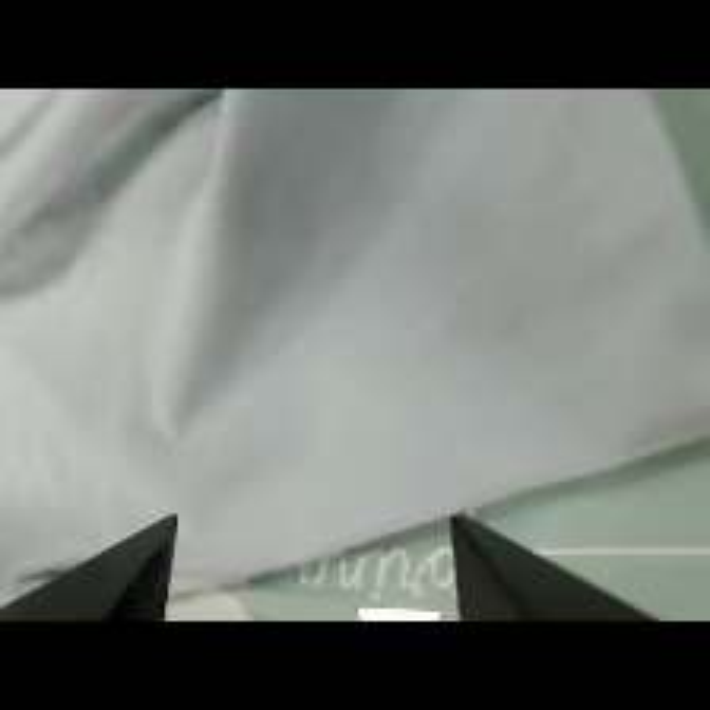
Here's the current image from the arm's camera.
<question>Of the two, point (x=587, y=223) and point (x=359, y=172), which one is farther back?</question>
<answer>point (x=359, y=172)</answer>
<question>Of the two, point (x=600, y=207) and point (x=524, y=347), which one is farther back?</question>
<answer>point (x=524, y=347)</answer>
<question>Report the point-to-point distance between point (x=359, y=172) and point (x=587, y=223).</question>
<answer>0.075 m</answer>
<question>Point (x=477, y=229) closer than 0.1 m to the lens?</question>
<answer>no</answer>
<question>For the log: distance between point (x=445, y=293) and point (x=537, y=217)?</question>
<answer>0.039 m</answer>
